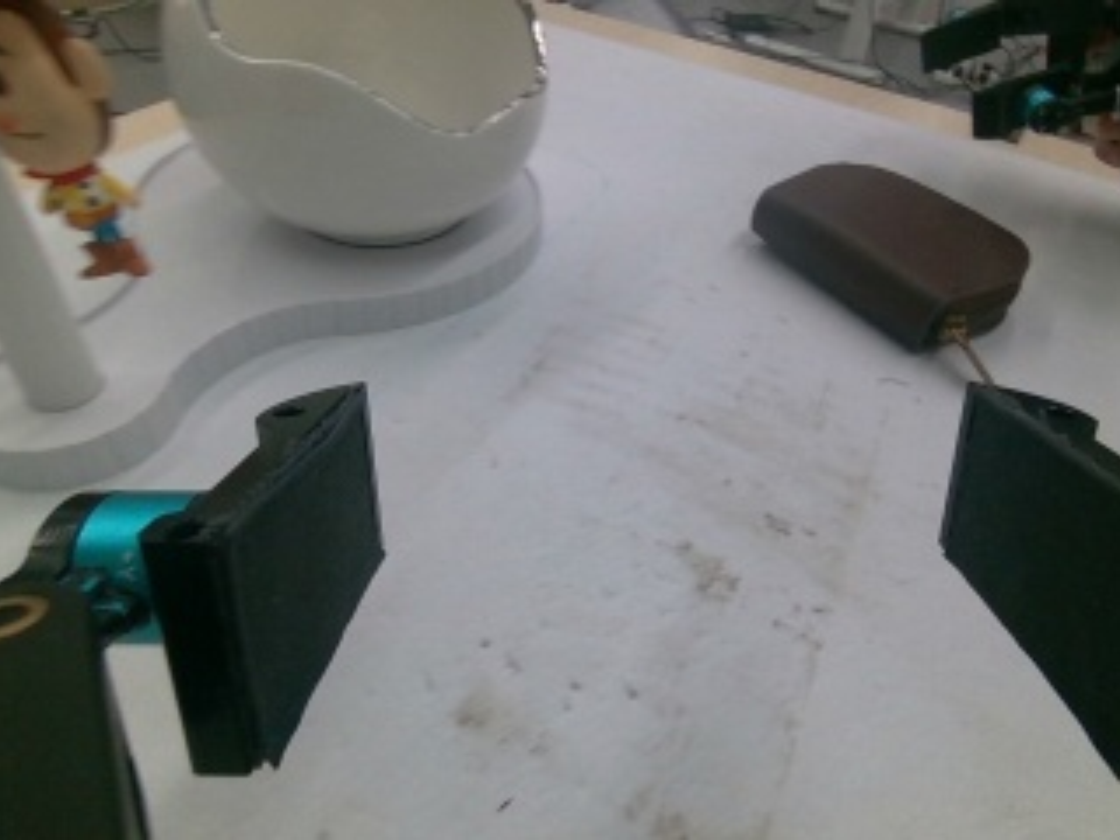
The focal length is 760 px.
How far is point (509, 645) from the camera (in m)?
0.193
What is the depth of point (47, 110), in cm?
15.2
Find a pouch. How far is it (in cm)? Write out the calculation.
Position in the image: (890, 250)
Endpoints: (779, 183), (1002, 316)
Span in pixels = √((1002 − 779)² + (316 − 183)²) = 260 px
True span ≈ 11.0 cm
Distance from the camera = focal length × true span ÷ span in pixels = 760 × 11.0 ÷ 260 = 32.2 cm
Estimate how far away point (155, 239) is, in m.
0.282
